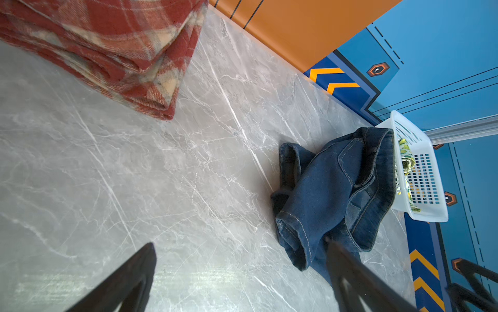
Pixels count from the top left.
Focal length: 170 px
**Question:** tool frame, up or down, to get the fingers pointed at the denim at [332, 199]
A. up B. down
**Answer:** B

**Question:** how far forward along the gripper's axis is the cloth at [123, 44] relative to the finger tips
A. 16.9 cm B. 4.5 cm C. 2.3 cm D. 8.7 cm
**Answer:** A

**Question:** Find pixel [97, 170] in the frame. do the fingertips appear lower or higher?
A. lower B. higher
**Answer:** A

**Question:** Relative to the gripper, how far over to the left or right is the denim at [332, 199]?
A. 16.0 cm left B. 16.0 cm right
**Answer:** B

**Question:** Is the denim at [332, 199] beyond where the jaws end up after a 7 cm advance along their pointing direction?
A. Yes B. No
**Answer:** A

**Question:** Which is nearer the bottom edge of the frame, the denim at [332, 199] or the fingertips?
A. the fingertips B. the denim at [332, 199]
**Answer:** A

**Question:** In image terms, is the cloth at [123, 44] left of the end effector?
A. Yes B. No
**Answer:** A

